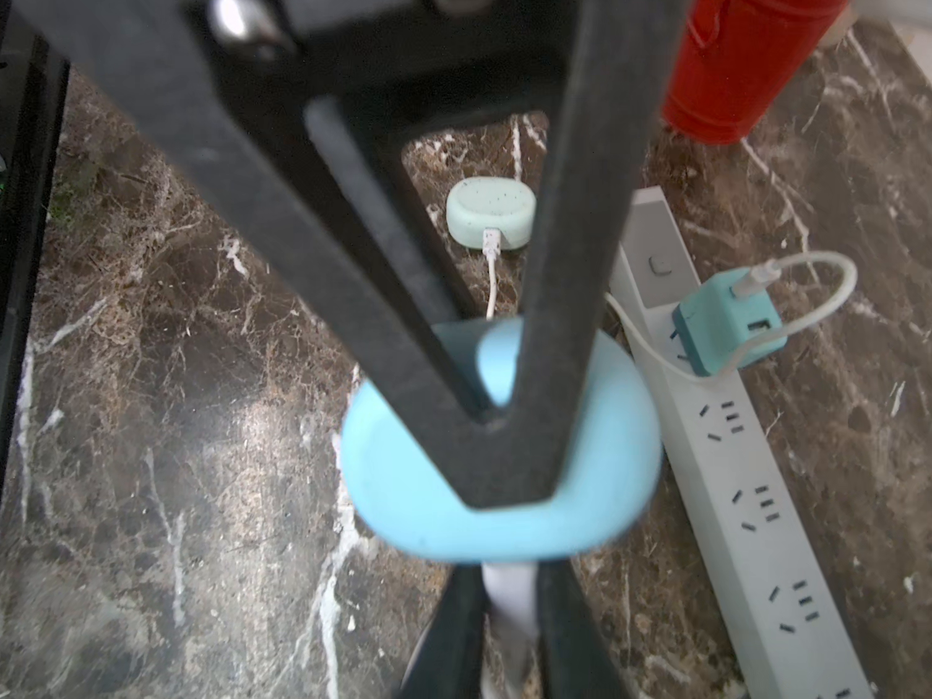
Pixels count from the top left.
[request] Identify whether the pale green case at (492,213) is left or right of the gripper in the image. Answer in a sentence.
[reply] To reach the pale green case at (492,213), the hand has to go left.
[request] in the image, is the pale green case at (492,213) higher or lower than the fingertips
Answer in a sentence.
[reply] The pale green case at (492,213) is higher in the image.
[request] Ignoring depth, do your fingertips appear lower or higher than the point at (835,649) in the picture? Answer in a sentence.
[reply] The fingertips are higher in the picture.
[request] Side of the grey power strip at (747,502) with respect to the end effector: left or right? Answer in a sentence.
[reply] Aligning the TCP with the grey power strip at (747,502) requires a shift to the right.
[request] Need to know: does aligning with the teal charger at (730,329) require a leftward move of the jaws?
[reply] no
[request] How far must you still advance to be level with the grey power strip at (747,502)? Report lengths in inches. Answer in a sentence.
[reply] Projected onto the approach axis, the distance from the fingertips to the grey power strip at (747,502) comes to 3.5 inches.
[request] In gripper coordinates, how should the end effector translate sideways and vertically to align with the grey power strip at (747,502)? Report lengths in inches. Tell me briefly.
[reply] You'd move 4.7 inches right and 3.2 inches down.
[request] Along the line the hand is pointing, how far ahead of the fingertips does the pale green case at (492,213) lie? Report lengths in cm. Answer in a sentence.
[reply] Measured along the approach axis, the fingertips are short of the pale green case at (492,213) by 19.5 centimetres.
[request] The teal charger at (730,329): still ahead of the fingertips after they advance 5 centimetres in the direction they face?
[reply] yes
